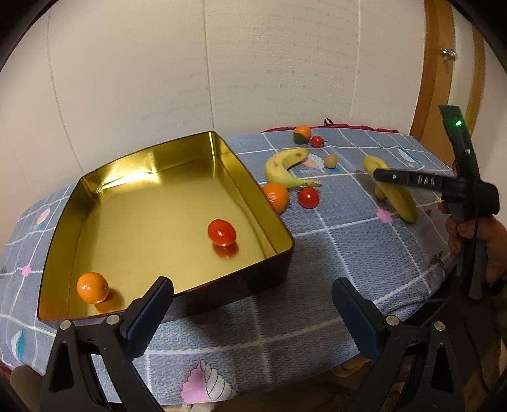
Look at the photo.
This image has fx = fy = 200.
Left/right direction to push the gold tin tray at (134, 221) to the banana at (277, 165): right.
To reach the gold tin tray at (134, 221), the red tomato at (221, 230) would have to move horizontally in the image, toward the left.
If the robot picked up the orange at (275, 192), it would carry it to the gold tin tray at (134, 221) by moving it to the left in the frame.
